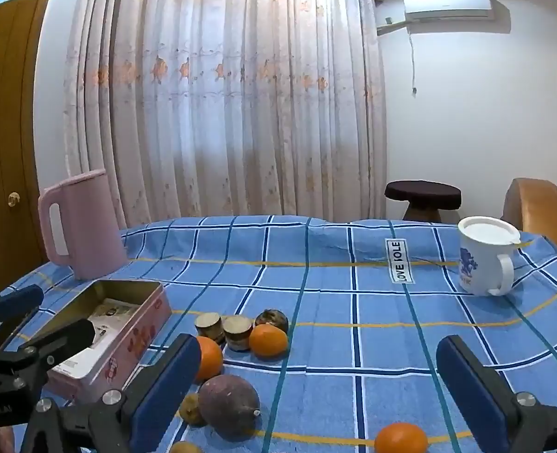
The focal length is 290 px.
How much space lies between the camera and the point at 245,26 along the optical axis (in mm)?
1307

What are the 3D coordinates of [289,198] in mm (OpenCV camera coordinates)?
(68, -170, 1736)

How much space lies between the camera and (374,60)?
212.9 centimetres

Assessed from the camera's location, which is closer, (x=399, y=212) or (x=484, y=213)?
(x=484, y=213)

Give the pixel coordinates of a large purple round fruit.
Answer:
[229, 406]

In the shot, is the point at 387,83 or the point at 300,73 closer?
the point at 300,73

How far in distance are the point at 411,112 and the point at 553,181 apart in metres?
1.416

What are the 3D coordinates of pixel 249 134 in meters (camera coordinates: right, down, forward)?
(-0.171, -0.507, 1.516)

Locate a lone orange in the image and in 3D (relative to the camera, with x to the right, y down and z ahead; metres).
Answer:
[401, 444], at (0.079, 0.148, 0.138)

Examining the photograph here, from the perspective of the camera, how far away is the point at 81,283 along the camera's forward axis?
19.29 inches

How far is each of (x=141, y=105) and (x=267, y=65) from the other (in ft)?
2.409

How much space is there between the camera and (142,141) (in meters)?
1.116

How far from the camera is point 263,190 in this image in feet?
5.243

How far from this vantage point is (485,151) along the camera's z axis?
1870 mm

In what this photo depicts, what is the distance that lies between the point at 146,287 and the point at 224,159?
1.123 meters

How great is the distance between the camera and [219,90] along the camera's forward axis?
131.4cm

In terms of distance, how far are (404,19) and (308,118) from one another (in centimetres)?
156.6

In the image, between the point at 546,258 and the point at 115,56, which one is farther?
the point at 115,56

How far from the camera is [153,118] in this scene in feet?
3.693
